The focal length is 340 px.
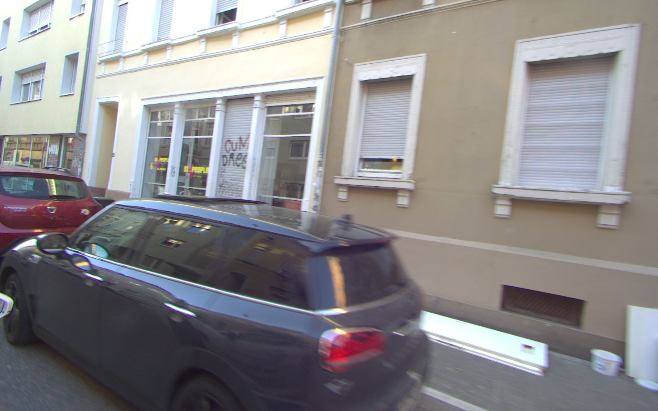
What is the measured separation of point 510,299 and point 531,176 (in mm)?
1653

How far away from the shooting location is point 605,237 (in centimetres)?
406

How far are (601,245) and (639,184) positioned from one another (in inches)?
30.9

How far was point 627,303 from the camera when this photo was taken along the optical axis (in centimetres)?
385

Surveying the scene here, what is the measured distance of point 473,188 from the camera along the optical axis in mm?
4878

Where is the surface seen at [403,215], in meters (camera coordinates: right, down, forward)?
(1.17, 0.02, 5.40)

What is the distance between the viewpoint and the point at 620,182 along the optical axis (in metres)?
4.03

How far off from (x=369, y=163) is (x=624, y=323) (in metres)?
4.28

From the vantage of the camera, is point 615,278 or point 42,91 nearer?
point 615,278

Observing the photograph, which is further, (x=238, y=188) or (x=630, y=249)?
(x=238, y=188)

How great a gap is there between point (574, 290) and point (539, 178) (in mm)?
1460

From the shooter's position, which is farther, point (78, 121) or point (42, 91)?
point (42, 91)

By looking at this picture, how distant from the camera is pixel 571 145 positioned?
4421 mm

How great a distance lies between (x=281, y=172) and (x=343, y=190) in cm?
753

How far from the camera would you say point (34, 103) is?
13461 mm

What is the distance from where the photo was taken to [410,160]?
17.8 feet

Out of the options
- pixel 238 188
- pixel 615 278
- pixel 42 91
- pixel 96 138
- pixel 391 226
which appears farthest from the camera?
pixel 42 91

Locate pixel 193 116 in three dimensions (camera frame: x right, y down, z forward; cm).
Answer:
(-378, -262, 933)

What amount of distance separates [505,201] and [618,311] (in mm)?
1715

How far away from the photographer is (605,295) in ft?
13.0

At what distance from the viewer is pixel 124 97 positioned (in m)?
10.3

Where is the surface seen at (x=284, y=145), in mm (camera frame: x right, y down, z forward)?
(-1721, -2513, 12790)

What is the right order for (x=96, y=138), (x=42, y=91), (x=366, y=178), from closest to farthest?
(x=366, y=178)
(x=96, y=138)
(x=42, y=91)
